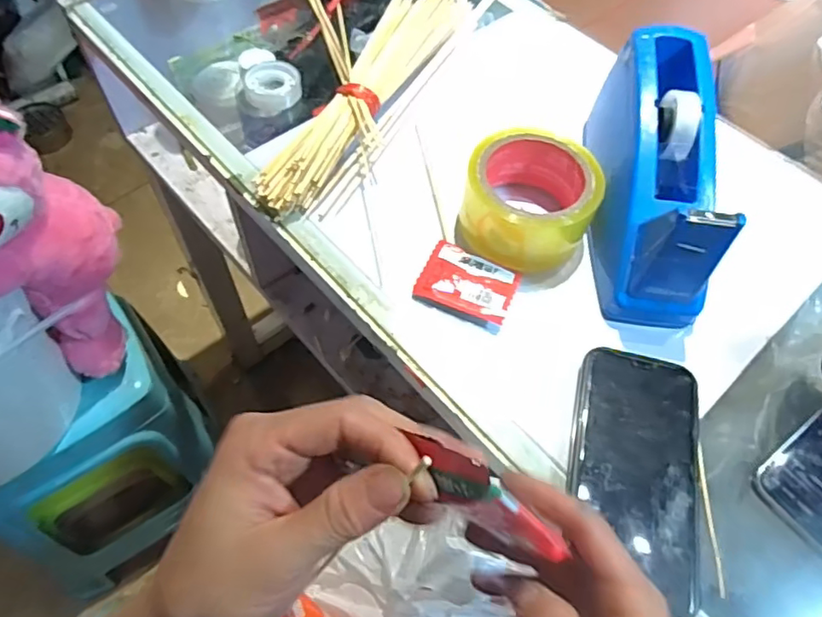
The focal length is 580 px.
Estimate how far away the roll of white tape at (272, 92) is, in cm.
53.4
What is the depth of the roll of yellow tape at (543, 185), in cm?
45.0
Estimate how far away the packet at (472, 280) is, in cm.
43.3
